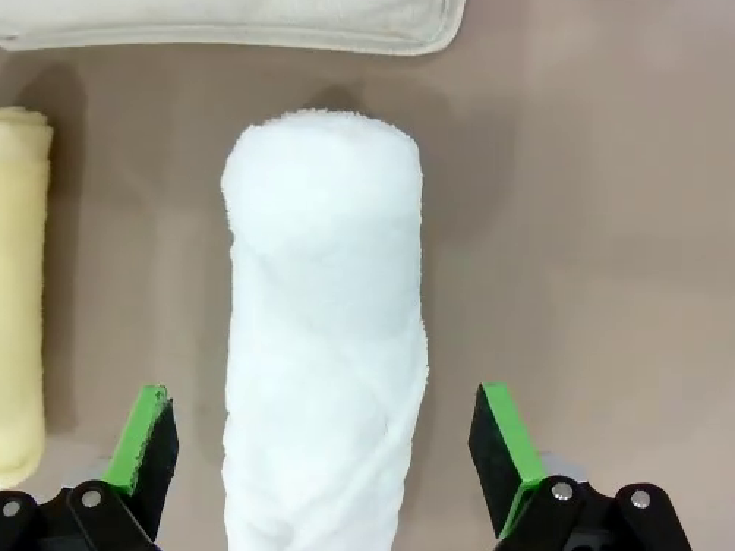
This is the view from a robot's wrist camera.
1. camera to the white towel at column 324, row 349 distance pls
18.3 cm.
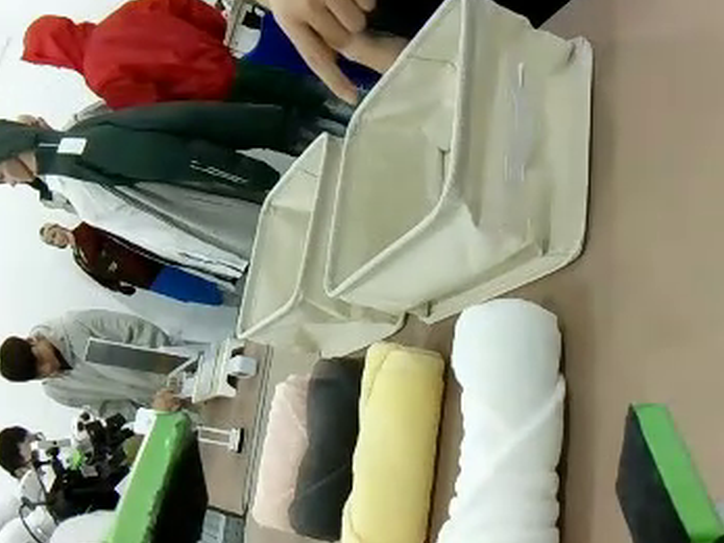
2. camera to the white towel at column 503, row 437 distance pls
50.5 cm.
